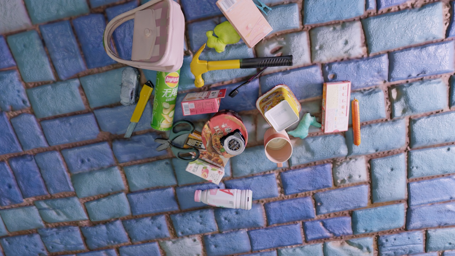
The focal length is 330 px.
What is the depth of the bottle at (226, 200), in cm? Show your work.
Opposite edges: (194, 197), (252, 199)
True span: about 19.9 cm
Apparent span = sqrt((252 - 194)^2 + (199 - 197)^2) = 58 px
Distance = focal length * true span / apparent span = 330 * 19.9 / 58 = 113.2 cm
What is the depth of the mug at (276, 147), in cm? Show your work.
Opposite edges: (278, 132), (278, 167)
True span: about 10.9 cm
Apparent span = 167 - 132 = 35 px
Distance = focal length * true span / apparent span = 330 * 10.9 / 35 = 102.8 cm
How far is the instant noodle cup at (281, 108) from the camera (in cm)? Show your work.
Opposite edges: (267, 91), (291, 125)
True span: about 12.3 cm
Apparent span = sqrt((291 - 267)^2 + (125 - 91)^2) = 42 px
Distance = focal length * true span / apparent span = 330 * 12.3 / 42 = 96.6 cm
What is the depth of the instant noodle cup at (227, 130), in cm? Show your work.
Opposite edges: (225, 109), (225, 157)
True span: about 14.9 cm
Apparent span = 157 - 109 = 48 px
Distance = focal length * true span / apparent span = 330 * 14.9 / 48 = 102.4 cm
